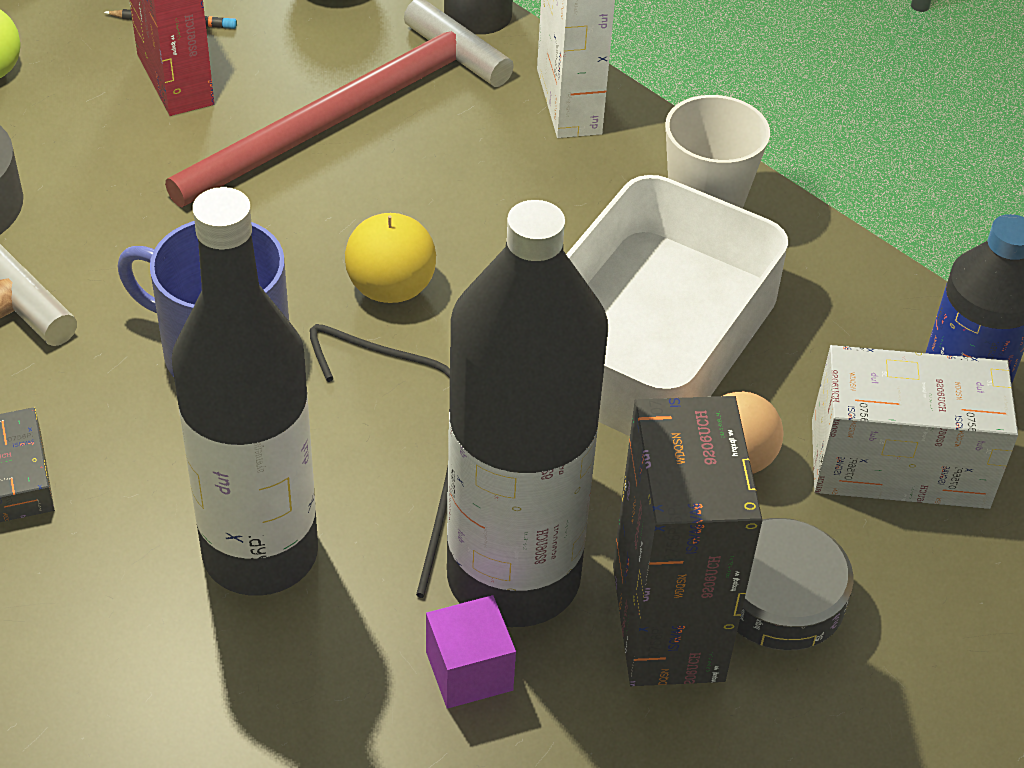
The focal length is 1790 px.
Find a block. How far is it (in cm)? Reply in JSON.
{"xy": [470, 651], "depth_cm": 107.1}
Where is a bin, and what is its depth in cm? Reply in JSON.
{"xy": [676, 290], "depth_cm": 134.1}
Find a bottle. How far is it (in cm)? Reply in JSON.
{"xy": [985, 299], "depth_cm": 119.2}
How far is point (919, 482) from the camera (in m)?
1.199
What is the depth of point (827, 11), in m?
2.628
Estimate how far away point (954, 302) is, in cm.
121.2
